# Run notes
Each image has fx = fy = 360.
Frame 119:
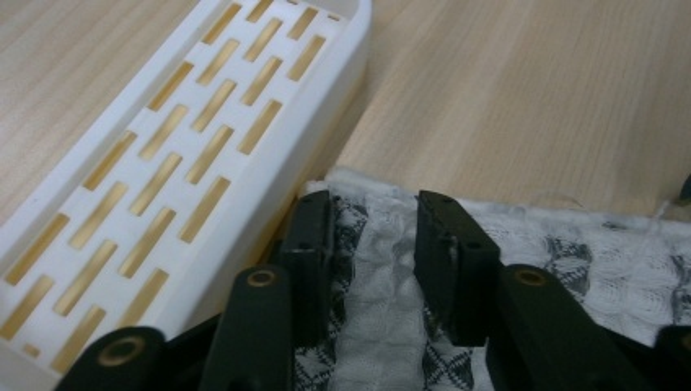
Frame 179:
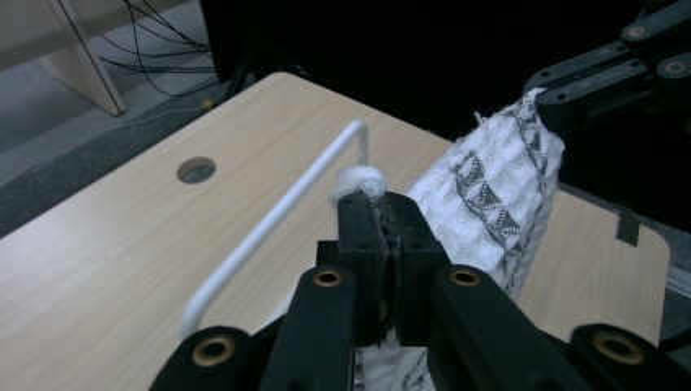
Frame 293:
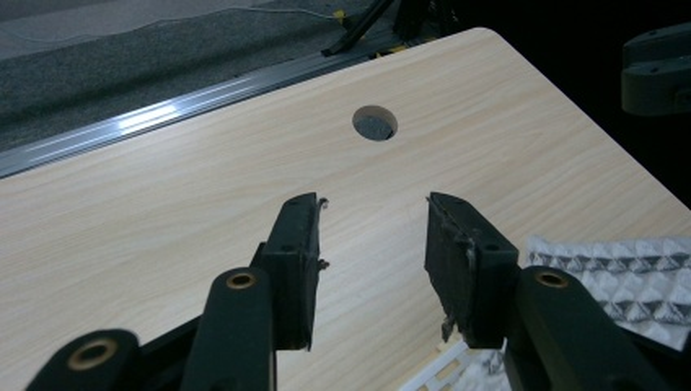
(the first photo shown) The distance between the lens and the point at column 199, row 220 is 0.104 m.
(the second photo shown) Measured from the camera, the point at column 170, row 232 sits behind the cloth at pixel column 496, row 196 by 0.251 m.
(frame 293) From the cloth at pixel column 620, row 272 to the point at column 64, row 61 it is 1.568 m.
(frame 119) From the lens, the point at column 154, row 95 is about 0.119 m away.
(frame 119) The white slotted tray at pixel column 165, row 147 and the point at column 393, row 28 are 0.101 m apart.
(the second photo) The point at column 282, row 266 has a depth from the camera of 0.367 m.
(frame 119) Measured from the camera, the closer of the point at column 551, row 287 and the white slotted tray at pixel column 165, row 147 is the point at column 551, row 287.
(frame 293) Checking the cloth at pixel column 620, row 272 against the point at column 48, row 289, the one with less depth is the point at column 48, row 289.
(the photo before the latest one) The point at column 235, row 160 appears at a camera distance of 0.469 m.
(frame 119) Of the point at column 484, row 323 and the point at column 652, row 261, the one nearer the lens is the point at column 484, row 323.
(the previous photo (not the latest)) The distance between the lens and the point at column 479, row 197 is 0.141 m.
